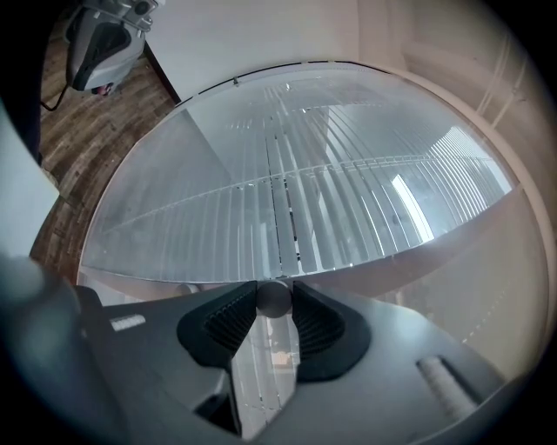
Given the spot at (351, 275) and the spot at (283, 274), the farther one from the lens is the spot at (283, 274).
The vector from the spot at (351, 275) to the spot at (244, 278) has a length of 11.6 cm.
Looking through the camera, the spot at (244, 278) is about 14.5 cm away.
